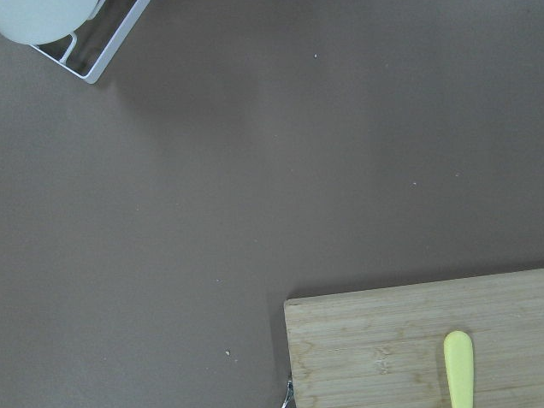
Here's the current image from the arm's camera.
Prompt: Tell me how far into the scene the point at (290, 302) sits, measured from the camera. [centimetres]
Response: 32

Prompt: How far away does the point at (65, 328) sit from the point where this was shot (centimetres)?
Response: 32

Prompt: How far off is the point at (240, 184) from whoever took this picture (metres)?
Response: 0.33

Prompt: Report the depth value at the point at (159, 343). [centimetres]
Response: 32

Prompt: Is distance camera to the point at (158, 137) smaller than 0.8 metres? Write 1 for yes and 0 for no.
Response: 1

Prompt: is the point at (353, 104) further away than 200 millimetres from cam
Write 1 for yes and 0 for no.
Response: 1

